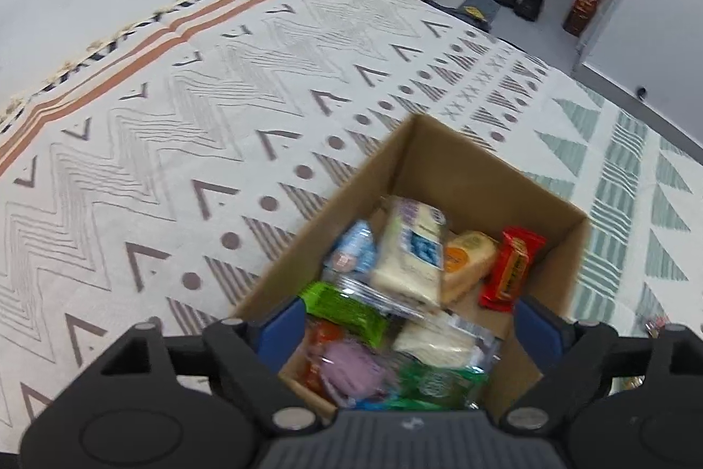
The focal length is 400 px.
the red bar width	1.1 inches.
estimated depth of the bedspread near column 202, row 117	14.2 inches.
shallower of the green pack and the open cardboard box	The green pack.
